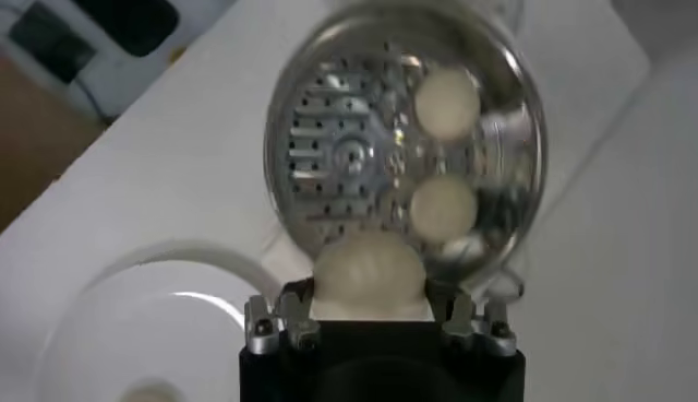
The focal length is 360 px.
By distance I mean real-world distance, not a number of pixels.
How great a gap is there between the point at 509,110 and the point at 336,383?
1.159 ft

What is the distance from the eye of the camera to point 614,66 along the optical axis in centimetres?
65.8

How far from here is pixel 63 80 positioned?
93.9cm

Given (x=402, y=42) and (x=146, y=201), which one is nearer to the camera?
(x=402, y=42)

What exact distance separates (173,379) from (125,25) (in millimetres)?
935

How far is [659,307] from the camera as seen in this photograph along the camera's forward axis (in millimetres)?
633

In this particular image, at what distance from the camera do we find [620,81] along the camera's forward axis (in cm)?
66.3

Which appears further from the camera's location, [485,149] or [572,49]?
[572,49]

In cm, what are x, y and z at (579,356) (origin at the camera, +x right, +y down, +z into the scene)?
(39.0, 26.4, 60.8)

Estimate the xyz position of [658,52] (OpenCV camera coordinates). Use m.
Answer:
(0.623, -0.305, 0.724)

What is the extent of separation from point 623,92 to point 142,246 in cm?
85.9

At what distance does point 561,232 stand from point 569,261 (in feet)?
0.17

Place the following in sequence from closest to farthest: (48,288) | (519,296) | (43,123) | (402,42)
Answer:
(402,42), (48,288), (519,296), (43,123)

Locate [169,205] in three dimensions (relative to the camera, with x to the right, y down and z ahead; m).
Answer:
(-0.251, 0.005, 0.487)

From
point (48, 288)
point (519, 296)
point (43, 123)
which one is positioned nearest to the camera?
point (48, 288)

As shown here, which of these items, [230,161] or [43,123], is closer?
[230,161]

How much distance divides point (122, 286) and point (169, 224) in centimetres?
9.9

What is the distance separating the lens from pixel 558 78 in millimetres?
629

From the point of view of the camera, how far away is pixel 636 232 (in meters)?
0.61

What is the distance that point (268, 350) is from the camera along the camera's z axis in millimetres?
143

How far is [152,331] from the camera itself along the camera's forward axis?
1.584 ft

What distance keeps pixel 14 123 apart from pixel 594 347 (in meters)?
1.42

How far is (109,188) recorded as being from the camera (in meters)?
0.47
